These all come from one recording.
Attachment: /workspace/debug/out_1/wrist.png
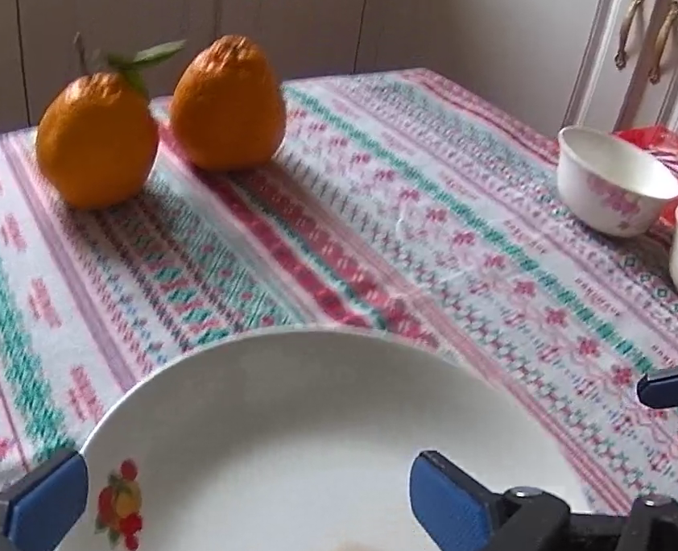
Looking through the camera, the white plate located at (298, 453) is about 9 in away.
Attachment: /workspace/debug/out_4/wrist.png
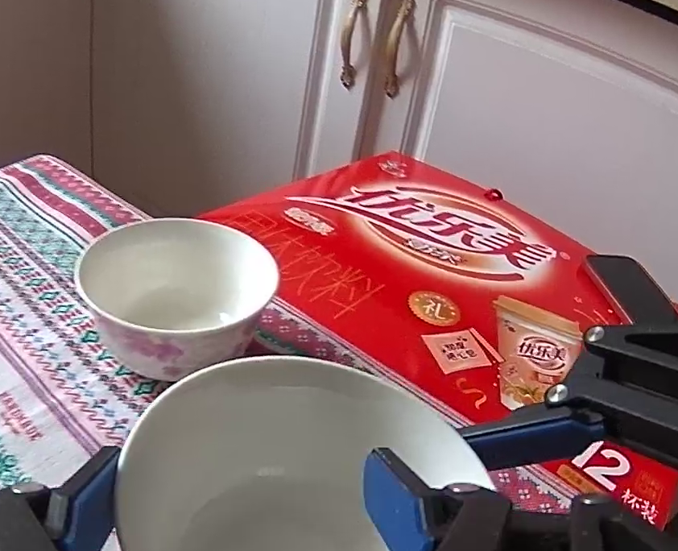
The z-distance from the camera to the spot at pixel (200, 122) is 39 in.
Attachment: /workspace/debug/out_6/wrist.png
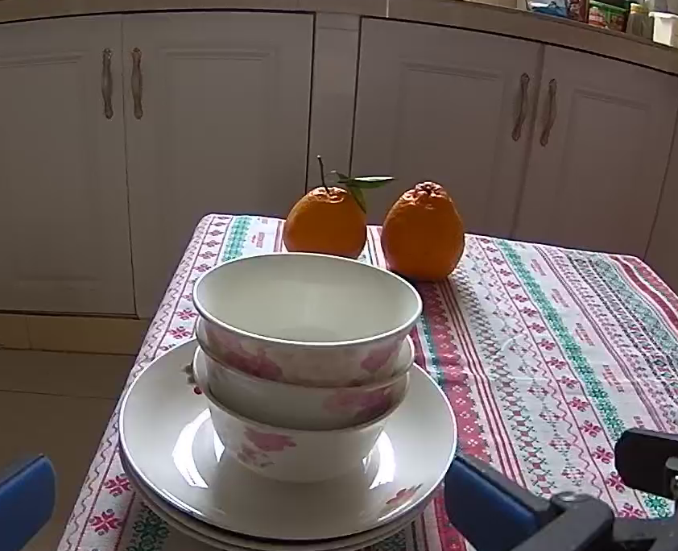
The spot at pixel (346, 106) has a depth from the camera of 45 in.
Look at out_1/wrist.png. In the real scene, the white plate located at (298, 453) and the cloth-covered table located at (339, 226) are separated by 7 in, point to point.
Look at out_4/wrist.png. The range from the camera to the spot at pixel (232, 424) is 7 in.
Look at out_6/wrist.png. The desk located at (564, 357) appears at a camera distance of 19 in.
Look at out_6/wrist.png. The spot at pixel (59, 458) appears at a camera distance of 41 in.
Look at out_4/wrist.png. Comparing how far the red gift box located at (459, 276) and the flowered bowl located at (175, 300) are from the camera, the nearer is the flowered bowl.
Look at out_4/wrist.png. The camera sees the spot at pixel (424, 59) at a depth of 29 in.
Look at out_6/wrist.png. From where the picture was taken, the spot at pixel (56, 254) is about 48 in away.
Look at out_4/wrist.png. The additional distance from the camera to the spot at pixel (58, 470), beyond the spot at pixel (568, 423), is 3 in.
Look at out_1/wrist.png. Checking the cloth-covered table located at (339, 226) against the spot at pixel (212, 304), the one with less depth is the spot at pixel (212, 304).
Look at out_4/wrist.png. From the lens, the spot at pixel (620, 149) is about 25 in away.
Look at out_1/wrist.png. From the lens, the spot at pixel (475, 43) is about 42 in away.
